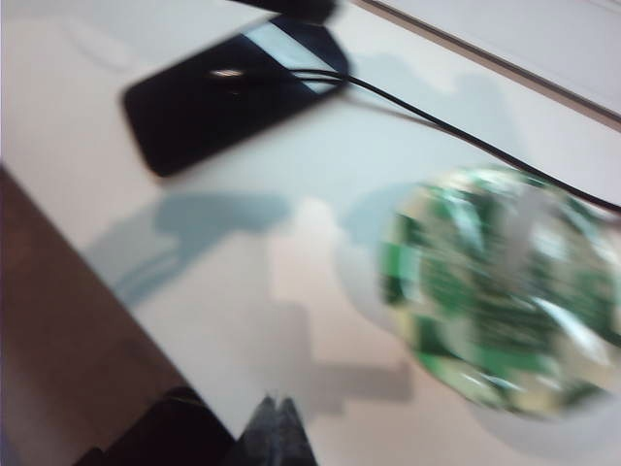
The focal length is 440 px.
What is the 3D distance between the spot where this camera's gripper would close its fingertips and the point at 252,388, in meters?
0.167

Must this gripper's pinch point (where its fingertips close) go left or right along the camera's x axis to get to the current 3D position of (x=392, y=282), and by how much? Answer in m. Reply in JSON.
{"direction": "right", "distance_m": 0.038}

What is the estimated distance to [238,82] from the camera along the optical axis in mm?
316

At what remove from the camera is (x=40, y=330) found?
1092 millimetres

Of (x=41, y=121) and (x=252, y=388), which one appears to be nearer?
(x=252, y=388)

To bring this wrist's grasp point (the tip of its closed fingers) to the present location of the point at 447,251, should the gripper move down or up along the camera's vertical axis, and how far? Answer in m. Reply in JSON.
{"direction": "up", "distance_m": 0.029}

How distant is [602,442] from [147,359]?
99.9cm

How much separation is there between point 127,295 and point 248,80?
0.552 ft

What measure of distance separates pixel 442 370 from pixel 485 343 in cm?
1.8

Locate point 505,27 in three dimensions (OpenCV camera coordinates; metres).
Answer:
(0.134, -0.145, 0.315)

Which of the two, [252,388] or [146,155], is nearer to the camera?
[252,388]

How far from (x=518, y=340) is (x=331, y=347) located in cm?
12.1

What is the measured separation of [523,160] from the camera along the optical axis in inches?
11.20

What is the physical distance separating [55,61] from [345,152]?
0.251 m

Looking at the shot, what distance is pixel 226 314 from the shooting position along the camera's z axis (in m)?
0.270

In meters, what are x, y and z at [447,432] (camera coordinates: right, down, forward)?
(0.070, 0.106, 0.234)

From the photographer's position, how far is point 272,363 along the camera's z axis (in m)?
0.256

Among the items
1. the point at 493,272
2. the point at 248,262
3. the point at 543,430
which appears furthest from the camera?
the point at 248,262

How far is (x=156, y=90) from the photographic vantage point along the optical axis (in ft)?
1.057

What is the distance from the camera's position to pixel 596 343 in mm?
154

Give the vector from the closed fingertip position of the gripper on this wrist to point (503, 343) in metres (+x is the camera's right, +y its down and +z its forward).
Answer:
(0.075, 0.002, 0.061)

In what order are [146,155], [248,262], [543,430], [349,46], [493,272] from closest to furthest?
[493,272], [543,430], [248,262], [146,155], [349,46]

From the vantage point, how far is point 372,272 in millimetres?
270

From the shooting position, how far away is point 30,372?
1.058 m

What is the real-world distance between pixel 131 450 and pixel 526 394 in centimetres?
89.3

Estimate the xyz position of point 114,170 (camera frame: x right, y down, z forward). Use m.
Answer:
(-0.144, -0.043, 0.315)

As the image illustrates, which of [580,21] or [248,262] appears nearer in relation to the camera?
[248,262]
